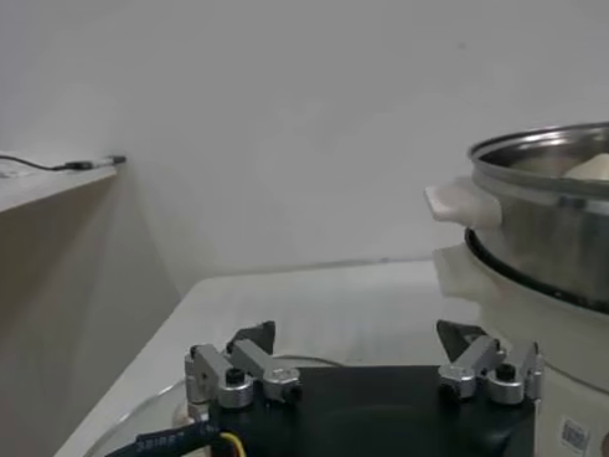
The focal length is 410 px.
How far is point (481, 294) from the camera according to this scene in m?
0.29

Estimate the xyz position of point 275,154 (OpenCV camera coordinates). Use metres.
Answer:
(-0.046, -0.120, 0.677)

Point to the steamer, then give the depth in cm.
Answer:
[605, 248], 20.7 cm

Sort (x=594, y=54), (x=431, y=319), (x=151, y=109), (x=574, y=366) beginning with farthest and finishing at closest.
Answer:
(x=151, y=109)
(x=594, y=54)
(x=431, y=319)
(x=574, y=366)

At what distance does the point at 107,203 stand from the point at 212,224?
19.2cm

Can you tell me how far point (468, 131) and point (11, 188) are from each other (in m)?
0.66

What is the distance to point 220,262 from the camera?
29.42 inches

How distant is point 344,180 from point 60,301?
0.60 m

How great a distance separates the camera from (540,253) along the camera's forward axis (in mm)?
241

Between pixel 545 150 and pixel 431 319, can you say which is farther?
pixel 431 319

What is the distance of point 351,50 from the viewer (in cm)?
61.5

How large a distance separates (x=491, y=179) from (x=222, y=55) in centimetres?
50.6

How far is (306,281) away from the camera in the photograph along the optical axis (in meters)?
0.67

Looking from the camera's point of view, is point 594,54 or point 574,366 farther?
point 594,54

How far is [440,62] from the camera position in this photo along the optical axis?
0.60m

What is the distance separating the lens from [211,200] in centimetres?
71.6

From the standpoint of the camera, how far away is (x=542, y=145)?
1.284 feet

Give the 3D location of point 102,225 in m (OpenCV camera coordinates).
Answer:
(-0.362, -0.005, 0.759)
